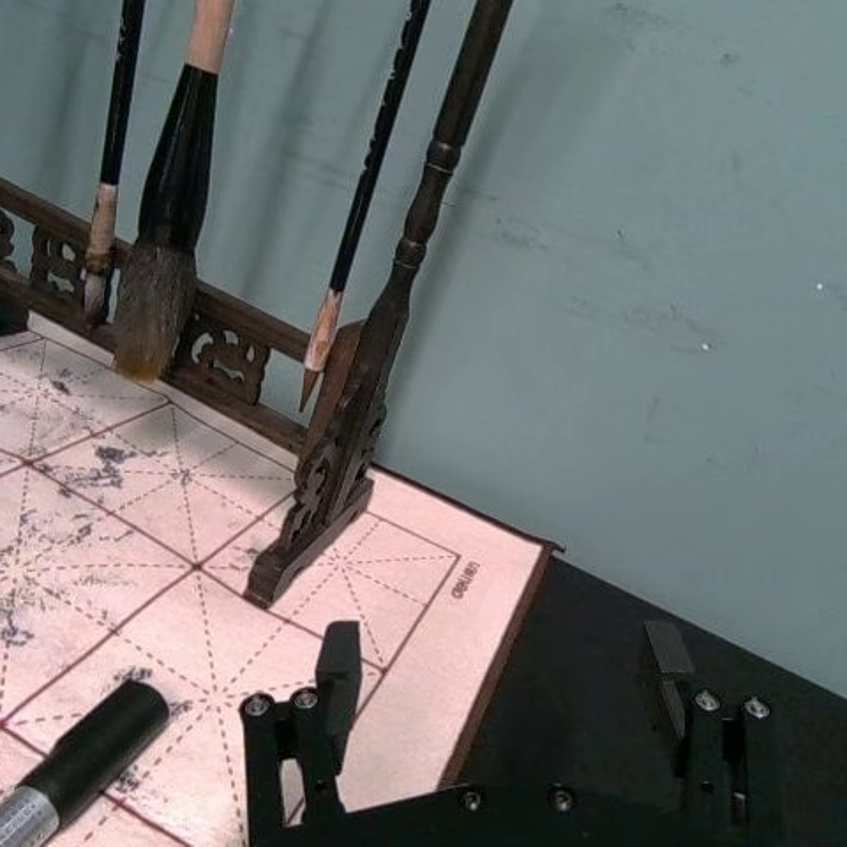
### Determine the physical width of the marker cap. Measure in m.
roughly 0.020 m

